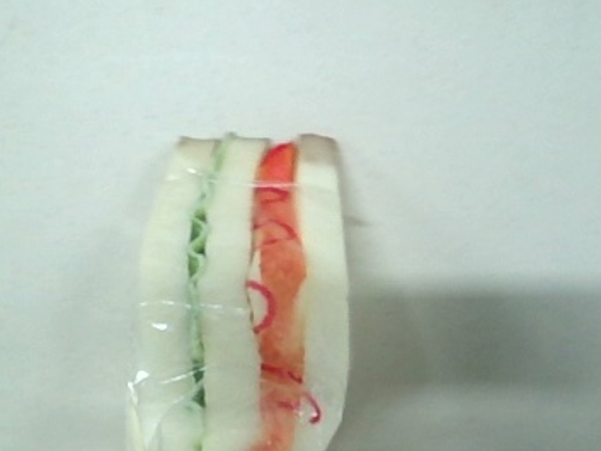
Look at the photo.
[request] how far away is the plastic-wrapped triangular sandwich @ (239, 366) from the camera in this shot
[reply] Approximately 14.0cm
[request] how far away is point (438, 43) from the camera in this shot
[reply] Approximately 19.3cm
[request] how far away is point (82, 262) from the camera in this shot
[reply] Approximately 20.1cm
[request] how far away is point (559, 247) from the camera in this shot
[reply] Approximately 19.2cm
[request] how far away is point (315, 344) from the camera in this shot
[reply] Approximately 14.6cm
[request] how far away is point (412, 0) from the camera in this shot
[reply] Approximately 19.3cm
